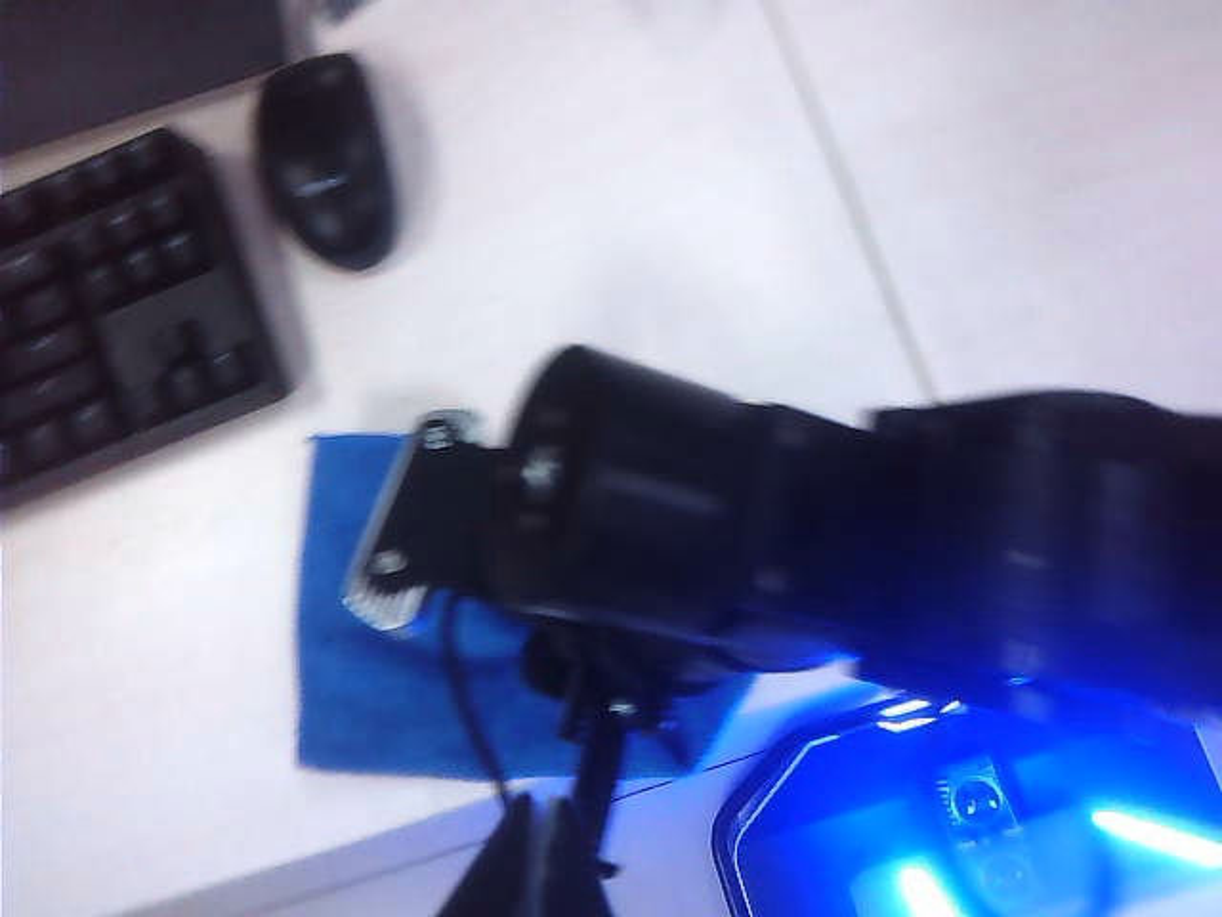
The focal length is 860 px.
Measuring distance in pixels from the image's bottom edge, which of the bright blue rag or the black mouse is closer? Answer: The bright blue rag
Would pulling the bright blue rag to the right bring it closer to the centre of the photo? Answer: Yes
